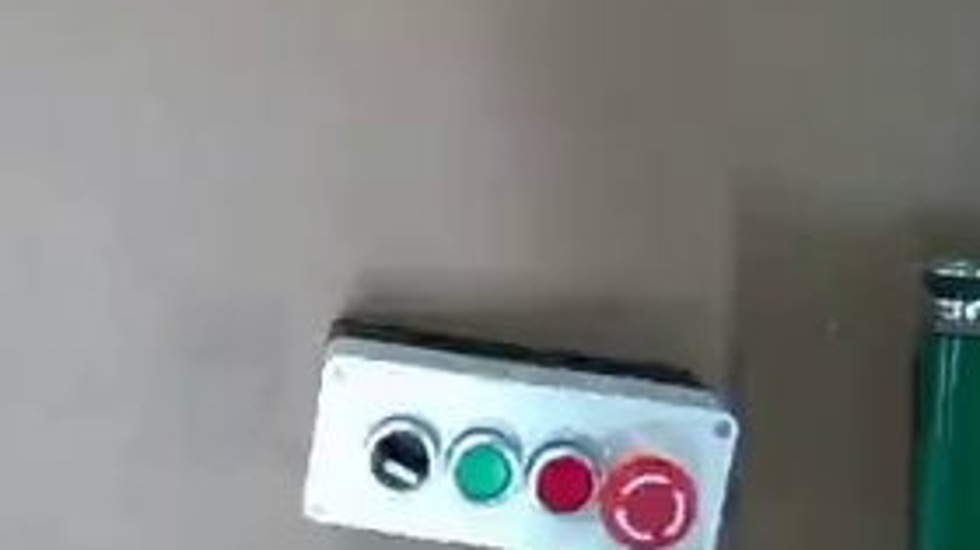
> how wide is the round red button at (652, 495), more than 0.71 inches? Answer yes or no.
Yes
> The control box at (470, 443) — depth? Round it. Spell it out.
Twenty-one inches
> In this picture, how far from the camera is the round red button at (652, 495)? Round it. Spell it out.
Twenty-one inches
